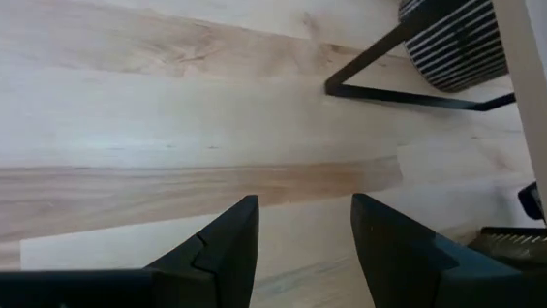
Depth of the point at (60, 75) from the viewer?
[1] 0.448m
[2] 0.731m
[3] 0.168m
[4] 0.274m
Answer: [3]
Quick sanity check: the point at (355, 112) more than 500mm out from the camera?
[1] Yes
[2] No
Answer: [2]
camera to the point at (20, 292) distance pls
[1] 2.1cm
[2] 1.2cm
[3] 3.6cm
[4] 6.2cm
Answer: [3]
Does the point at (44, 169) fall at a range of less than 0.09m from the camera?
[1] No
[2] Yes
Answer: [1]
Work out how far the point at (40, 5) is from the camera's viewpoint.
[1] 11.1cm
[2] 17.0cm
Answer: [2]
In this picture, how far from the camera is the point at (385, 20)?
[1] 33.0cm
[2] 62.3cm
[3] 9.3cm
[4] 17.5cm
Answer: [1]
